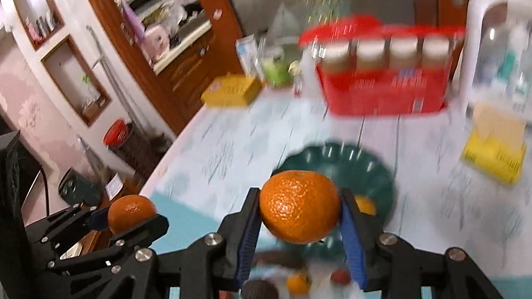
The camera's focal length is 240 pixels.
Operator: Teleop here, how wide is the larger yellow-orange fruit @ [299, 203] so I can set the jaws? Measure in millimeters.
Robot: Around 37 mm
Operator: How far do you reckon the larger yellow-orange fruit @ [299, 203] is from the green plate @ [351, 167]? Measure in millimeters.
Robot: Around 380 mm
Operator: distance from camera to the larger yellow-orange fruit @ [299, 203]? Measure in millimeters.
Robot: Around 97 mm
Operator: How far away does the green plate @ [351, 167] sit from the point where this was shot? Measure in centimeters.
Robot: Around 46.0 cm
